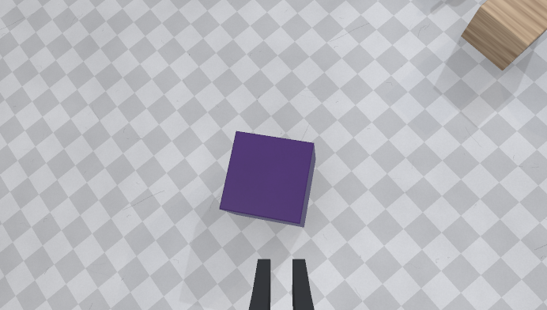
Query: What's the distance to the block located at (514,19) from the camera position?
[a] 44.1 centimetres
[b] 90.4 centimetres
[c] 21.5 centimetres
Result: [c]
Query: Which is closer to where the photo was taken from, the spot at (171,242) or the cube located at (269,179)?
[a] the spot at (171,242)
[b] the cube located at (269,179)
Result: [b]
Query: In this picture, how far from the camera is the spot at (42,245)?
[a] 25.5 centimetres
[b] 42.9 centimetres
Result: [a]
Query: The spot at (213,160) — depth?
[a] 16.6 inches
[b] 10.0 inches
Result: [b]
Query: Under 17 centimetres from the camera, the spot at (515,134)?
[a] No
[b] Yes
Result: [a]
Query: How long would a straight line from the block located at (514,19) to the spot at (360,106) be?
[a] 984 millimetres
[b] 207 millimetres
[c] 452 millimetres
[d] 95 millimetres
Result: [d]
